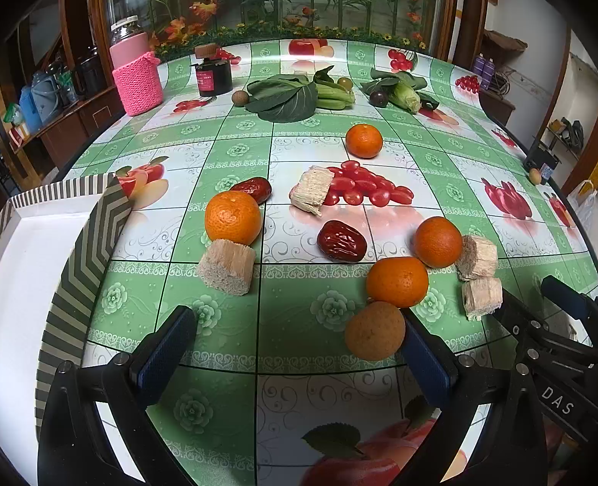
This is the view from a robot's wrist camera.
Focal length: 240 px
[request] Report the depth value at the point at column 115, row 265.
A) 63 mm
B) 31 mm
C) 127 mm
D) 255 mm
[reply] C) 127 mm
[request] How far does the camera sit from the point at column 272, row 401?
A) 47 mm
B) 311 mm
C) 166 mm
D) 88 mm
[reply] D) 88 mm
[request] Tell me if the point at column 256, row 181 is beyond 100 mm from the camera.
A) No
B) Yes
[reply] B) Yes
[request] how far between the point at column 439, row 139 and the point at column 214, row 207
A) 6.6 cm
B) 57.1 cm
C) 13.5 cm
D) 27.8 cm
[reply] D) 27.8 cm
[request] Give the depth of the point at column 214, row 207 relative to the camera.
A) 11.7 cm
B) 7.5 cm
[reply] A) 11.7 cm
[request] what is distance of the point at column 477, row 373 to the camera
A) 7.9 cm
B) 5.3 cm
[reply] B) 5.3 cm
